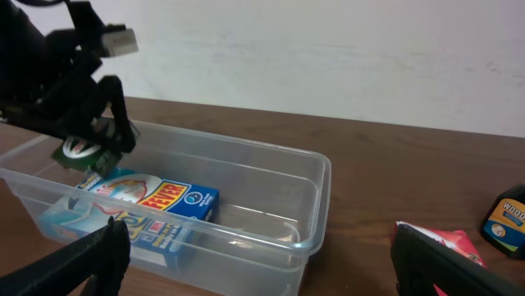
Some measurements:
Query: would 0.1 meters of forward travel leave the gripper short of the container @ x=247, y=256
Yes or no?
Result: no
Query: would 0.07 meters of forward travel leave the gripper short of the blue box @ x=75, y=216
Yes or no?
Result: yes
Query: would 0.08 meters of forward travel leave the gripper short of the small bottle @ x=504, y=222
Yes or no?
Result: yes
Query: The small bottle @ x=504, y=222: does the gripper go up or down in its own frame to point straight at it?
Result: down
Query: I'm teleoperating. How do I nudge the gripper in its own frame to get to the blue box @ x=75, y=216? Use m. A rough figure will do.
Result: left by 0.19 meters, down by 0.10 meters, forward by 0.14 meters
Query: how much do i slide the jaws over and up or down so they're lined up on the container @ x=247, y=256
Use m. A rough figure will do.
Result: left by 0.01 meters, down by 0.09 meters
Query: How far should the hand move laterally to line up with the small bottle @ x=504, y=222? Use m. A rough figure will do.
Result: right by 0.27 meters
